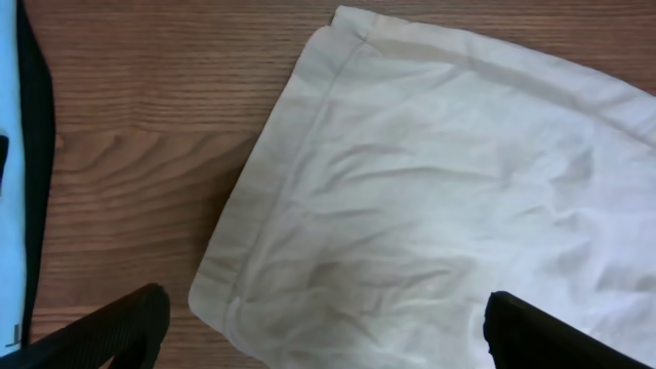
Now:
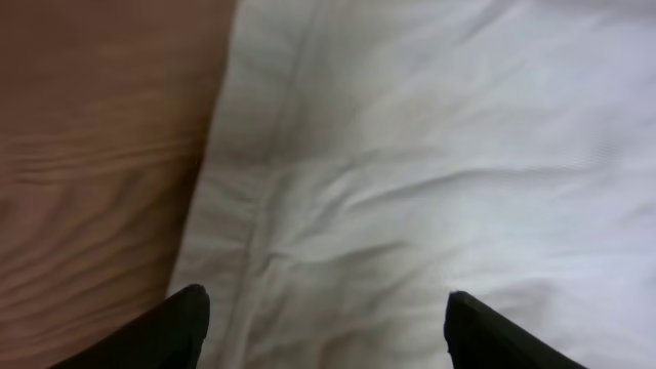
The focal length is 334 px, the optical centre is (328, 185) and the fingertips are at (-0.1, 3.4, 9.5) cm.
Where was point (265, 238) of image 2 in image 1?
[290, 190]
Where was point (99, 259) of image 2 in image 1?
[172, 189]
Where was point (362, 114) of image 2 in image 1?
[366, 120]
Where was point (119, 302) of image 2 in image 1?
[178, 222]
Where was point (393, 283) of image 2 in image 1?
[366, 237]
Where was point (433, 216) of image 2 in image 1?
[399, 195]
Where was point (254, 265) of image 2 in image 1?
[280, 205]
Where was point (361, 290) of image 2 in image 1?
[344, 237]
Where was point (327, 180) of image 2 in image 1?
[337, 159]
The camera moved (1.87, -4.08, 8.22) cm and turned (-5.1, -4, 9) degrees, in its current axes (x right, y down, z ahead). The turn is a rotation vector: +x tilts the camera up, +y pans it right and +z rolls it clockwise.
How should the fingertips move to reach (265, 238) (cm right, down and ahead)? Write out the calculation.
In image 1: (290, 190)
Lens distortion: small
Corrected for the turn = (290, 190) rotated by (5.1, 4, -9) degrees = (312, 164)
Disparity in y = 164 − 238 = -74 px
Pixels from centre = 164 − 185 = -21 px
Depth = (focal length × move down − pixels from centre × move ahead) ÷ disparity = (334 × (-4.08) − (-21) × 8.22) ÷ (-74) = (-1362.72 − (-172.62)) ÷ (-74) = -1190.1 ÷ (-74) = 16.1 cm
Right of the camera = (x − centre x) × depth ÷ focal length = (265 − 328) × 16.1 ÷ 334 = -3.0 cm
Down from the camera = (y − centre y) × depth ÷ focal length = (238 − 185) × 16.1 ÷ 334 = 2.6 cm
From the fingertips = (right, down, depth) − fingertips = (-3.0, 2.6, 16.1) − (-0.1, 3.4, 9.5) = (-2.9, -0.8, 6.6) cm
Would the fingertips close on that exact spot? no
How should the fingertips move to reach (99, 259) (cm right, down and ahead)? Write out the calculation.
In image 1: (172, 189)
Lens distortion: small
Corrected for the turn = (172, 189) rotated by (5.1, 4, -9) degrees = (200, 182)
Disparity in x = 200 − 99 = 101 px
Pixels from centre = 200 − 328 = -128 px
Depth = (focal length × move right − pixels from centre × move ahead) ÷ disparity = (334 × 1.87 − (-128) × 8.22) ÷ 101 = (624.58 − (-1052.16)) ÷ 101 = 1676.74 ÷ 101 = 16.6 cm
Right of the camera = (x − centre x) × depth ÷ focal length = (99 − 328) × 16.6 ÷ 334 = -11.4 cm
Down from the camera = (y − centre y) × depth ÷ focal length = (259 − 185) × 16.6 ÷ 334 = 3.7 cm
From the fingertips = (right, down, depth) − fingertips = (-11.4, 3.7, 16.6) − (-0.1, 3.4, 9.5) = (-11.3, 0.3, 7.1) cm
Would the fingertips close on that exact spot? no
